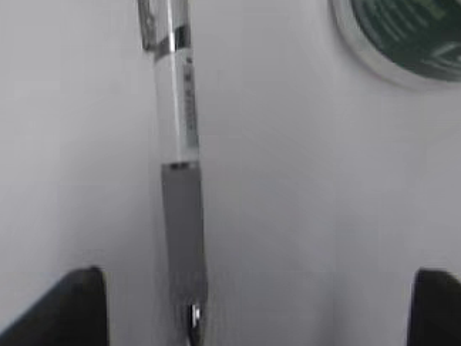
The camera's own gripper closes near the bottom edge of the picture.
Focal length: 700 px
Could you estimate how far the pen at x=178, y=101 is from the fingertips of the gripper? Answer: Approx. 0.095 m
